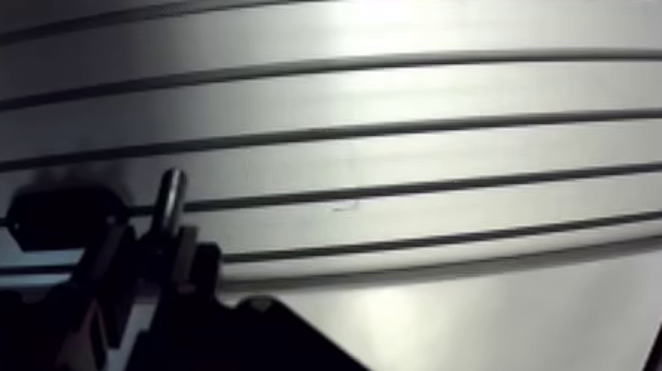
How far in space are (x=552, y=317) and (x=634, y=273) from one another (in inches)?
3.62

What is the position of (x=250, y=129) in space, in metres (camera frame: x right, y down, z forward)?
(-0.057, -0.039, 0.400)

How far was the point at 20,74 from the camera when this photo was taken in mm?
361

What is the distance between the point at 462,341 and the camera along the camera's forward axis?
19.83 inches

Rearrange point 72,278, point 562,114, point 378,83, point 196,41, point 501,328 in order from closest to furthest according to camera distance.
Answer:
point 72,278 → point 196,41 → point 378,83 → point 562,114 → point 501,328

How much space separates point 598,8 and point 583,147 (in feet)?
0.368

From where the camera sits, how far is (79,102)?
1.237 feet

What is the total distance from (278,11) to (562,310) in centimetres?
36.6

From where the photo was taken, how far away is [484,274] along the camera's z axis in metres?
0.470

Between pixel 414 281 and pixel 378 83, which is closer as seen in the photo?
pixel 378 83

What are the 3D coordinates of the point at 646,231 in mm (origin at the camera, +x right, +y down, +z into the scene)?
(298, 41, 478)

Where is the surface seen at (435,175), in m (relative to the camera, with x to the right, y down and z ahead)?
(0.079, -0.007, 0.430)

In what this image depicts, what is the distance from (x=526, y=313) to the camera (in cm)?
49.5

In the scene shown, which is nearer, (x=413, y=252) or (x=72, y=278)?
(x=72, y=278)

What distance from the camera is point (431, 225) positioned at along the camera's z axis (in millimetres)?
450

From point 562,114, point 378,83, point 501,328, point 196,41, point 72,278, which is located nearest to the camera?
point 72,278

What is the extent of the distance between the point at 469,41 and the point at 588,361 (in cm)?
36.3

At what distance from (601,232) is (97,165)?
0.428m

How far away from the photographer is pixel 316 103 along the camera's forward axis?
0.396m

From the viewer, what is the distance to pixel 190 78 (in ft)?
1.258

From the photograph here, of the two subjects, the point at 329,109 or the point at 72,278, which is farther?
the point at 329,109

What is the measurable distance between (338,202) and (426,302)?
0.124 m

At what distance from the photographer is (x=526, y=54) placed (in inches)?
15.58
